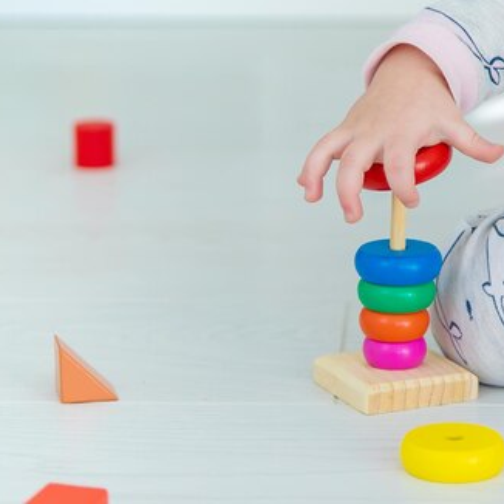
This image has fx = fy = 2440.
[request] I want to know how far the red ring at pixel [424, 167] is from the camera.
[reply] 1.3 m
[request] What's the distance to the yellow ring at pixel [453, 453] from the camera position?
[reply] 1.2 m
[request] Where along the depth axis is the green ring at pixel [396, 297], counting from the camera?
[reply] 1.3 m
